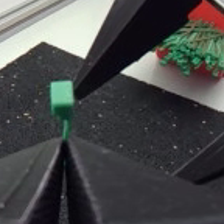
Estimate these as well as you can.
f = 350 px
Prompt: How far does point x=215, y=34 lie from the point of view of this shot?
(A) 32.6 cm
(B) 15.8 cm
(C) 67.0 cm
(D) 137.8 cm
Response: C

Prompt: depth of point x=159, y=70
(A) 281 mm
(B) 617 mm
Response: B

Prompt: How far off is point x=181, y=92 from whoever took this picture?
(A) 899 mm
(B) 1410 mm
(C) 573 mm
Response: C

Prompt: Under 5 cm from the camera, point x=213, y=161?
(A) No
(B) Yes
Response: A

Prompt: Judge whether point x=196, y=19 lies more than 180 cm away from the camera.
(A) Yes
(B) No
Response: B

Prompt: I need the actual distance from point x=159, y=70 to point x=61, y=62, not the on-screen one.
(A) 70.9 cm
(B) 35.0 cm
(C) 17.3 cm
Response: C

